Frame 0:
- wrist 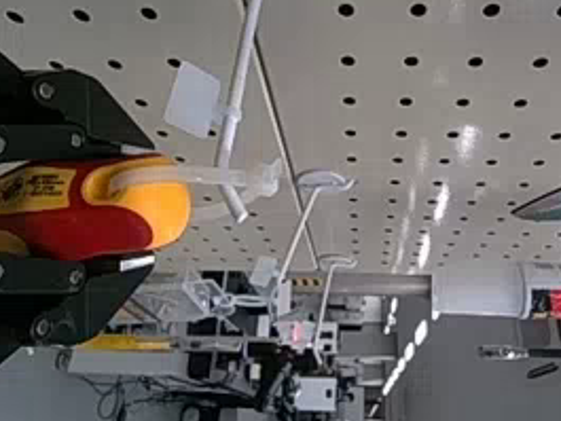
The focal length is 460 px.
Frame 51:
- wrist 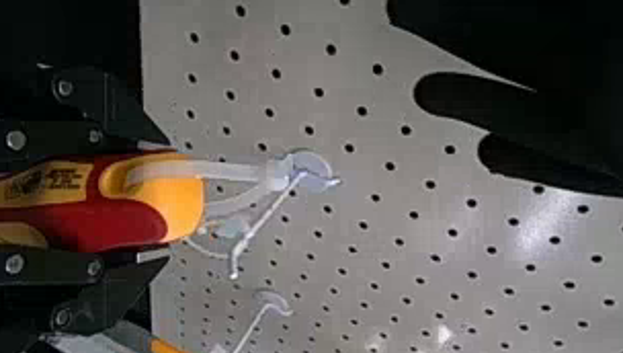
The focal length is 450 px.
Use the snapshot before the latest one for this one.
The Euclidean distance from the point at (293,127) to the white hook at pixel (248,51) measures 0.12 m.
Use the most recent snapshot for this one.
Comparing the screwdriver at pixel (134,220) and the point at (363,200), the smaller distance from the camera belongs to the screwdriver at pixel (134,220).
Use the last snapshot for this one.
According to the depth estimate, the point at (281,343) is 0.47 m from the camera.
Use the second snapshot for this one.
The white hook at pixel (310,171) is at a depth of 0.31 m.
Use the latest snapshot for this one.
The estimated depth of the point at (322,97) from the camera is 0.28 m.
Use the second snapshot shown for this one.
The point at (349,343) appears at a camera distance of 0.42 m.
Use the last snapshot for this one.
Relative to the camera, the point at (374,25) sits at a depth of 0.24 m.
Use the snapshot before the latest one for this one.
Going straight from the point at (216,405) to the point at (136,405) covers 0.59 m.
